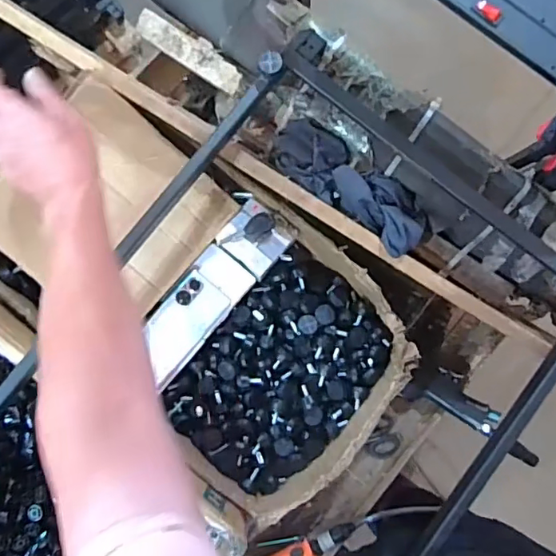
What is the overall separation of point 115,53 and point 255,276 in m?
1.01

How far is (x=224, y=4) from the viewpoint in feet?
2.24

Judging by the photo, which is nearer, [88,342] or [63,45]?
[88,342]

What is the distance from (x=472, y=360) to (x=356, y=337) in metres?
0.23

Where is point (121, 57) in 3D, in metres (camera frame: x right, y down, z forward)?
(-0.423, -0.598, 1.462)

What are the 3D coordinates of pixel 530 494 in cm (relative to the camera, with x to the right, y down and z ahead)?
(82.5, 70.5, 176.4)

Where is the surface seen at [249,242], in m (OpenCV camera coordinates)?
(-0.038, -0.048, 0.730)

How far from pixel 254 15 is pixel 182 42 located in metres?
0.12

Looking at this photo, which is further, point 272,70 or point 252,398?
point 252,398

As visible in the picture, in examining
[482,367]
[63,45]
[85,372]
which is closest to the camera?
[85,372]

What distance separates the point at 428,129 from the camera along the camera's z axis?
680mm

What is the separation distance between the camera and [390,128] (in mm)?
656

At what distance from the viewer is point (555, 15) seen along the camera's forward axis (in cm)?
49.3

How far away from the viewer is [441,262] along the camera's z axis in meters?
0.71

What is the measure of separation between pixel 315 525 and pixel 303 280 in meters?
0.39

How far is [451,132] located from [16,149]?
1.639ft

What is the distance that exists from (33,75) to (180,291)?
1.041ft

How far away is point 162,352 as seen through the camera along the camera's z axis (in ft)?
2.39

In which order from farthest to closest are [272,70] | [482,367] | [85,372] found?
[482,367], [272,70], [85,372]

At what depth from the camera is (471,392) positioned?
84.4 centimetres

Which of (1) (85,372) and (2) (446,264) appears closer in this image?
(1) (85,372)

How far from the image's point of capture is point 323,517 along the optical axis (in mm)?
840

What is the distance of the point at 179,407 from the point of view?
75.0cm
